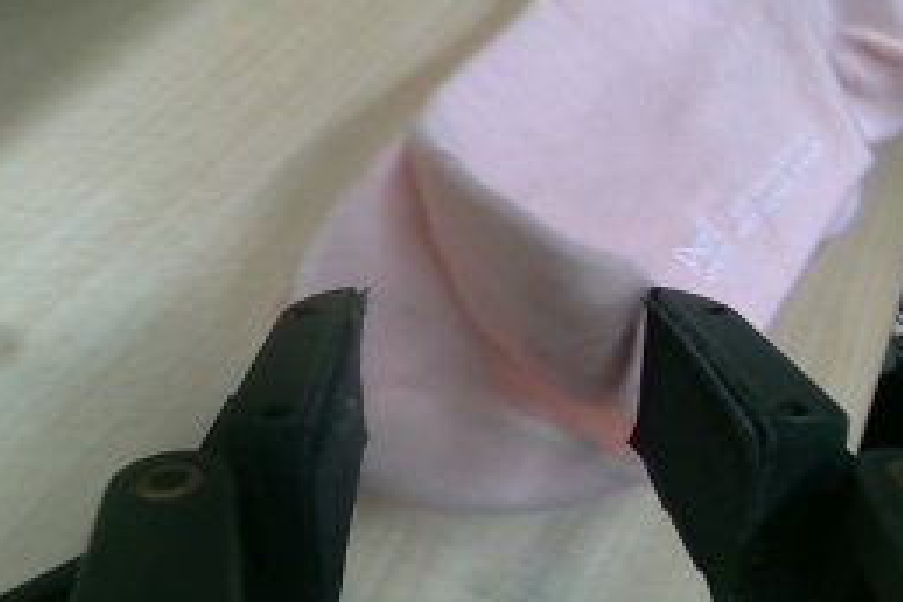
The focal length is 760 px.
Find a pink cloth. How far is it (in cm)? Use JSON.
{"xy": [635, 152], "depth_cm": 15.0}
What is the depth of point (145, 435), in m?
0.11
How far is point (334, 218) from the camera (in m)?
0.12
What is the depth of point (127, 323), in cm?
11.0
